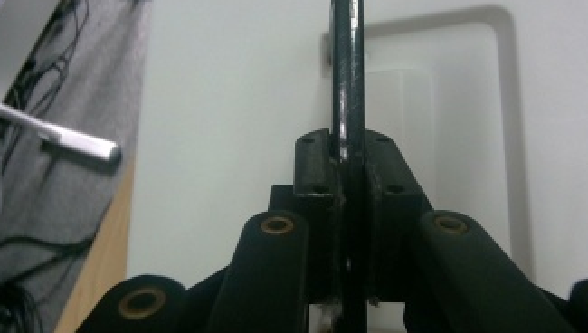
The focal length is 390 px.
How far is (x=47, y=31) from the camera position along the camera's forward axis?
2.010 metres

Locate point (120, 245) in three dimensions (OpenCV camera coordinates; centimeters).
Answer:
(-18.0, 8.1, 41.5)

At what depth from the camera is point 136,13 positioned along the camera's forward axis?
169.2cm

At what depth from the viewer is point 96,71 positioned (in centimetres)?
167.7

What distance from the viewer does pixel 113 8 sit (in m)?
1.799

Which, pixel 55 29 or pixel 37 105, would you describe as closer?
pixel 37 105

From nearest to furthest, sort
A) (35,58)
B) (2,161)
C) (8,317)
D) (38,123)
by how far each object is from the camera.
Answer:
(8,317) → (38,123) → (2,161) → (35,58)

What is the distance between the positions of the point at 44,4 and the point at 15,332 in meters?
1.181

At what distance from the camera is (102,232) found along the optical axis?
1.421 feet

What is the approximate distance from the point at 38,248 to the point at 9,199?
0.348 metres

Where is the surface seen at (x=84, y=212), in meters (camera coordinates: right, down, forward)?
(-0.745, 0.163, 1.416)

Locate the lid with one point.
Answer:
[237,114]

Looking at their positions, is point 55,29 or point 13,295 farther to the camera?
point 55,29

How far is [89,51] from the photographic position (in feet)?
5.771

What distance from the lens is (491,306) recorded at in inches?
2.15

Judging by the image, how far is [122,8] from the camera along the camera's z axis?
5.780ft

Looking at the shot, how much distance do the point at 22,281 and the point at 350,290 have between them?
1.715 meters

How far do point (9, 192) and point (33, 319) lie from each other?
613 mm
